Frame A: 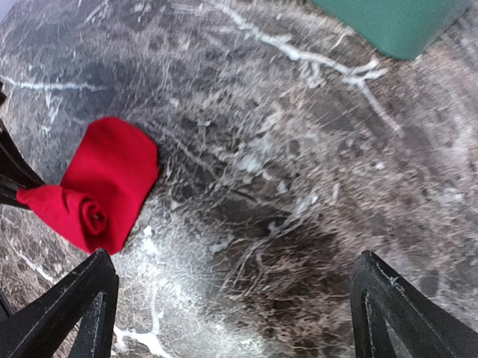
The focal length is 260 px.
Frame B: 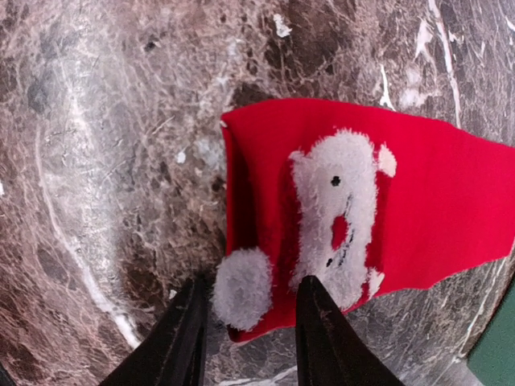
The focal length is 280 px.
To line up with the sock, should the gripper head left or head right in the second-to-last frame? left
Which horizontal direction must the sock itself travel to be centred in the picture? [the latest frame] left
